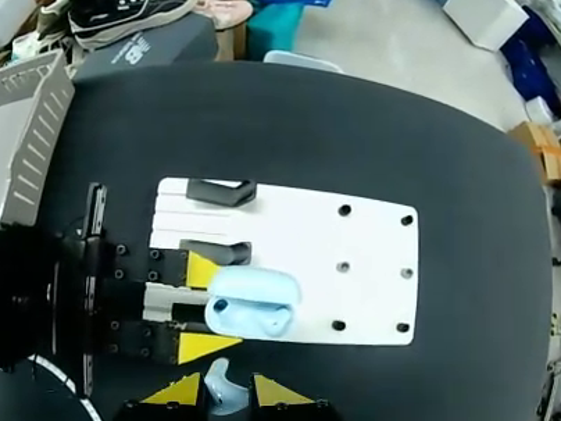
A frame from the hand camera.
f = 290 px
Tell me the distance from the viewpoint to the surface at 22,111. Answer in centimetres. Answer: 31.4 cm.
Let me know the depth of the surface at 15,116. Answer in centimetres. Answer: 31.1 cm.
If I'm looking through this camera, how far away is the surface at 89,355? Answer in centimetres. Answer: 12.9 cm.
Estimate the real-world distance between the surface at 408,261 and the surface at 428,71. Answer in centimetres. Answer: 172.5 cm.
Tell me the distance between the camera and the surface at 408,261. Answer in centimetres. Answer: 31.5 cm.
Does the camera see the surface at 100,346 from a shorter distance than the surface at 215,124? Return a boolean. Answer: True
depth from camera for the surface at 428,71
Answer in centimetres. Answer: 152.0 cm.
